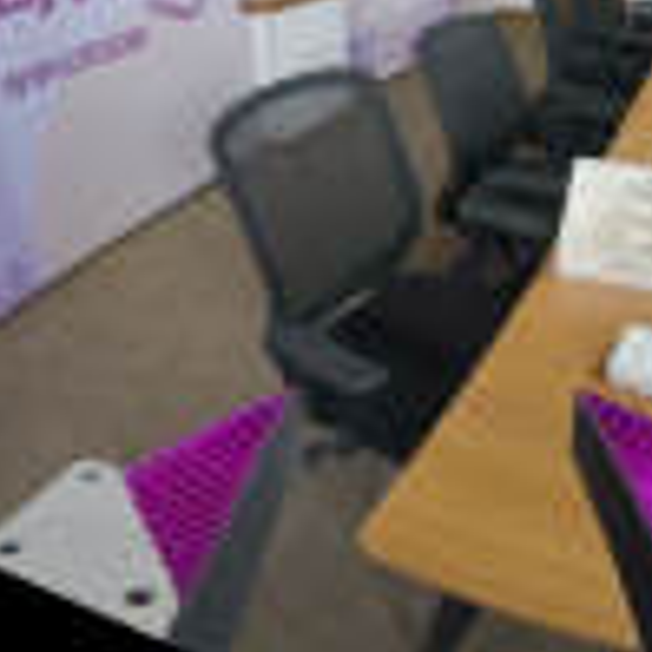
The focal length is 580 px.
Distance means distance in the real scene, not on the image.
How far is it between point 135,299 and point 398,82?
2567 millimetres

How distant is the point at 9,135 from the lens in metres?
1.818

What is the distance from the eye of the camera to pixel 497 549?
0.505 metres

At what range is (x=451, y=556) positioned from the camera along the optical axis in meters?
0.510

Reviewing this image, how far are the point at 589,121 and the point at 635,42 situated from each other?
0.823 meters

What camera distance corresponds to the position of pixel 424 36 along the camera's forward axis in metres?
1.361

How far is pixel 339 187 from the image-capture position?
3.835 ft

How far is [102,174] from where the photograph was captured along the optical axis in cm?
221.9

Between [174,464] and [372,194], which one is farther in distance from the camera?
[372,194]

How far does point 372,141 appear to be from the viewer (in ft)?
3.940

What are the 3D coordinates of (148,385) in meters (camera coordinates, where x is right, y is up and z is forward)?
(-0.567, -0.209, 1.774)

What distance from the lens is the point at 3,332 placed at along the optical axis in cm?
203.7

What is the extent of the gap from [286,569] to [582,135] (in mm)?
1583

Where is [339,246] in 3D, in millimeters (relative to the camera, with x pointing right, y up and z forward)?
(27, 165, 1210)

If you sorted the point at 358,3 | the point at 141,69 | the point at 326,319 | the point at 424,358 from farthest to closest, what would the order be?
the point at 358,3, the point at 141,69, the point at 326,319, the point at 424,358

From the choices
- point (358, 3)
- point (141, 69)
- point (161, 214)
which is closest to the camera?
point (141, 69)

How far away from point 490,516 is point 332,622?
83.8 cm

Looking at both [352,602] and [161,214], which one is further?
[161,214]

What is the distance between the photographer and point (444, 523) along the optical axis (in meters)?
0.538

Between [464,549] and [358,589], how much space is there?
2.752 feet

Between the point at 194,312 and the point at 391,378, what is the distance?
104.1 centimetres

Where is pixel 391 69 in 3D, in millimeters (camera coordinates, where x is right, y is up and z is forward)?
(420, 1751, 3667)

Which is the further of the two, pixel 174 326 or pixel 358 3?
pixel 358 3
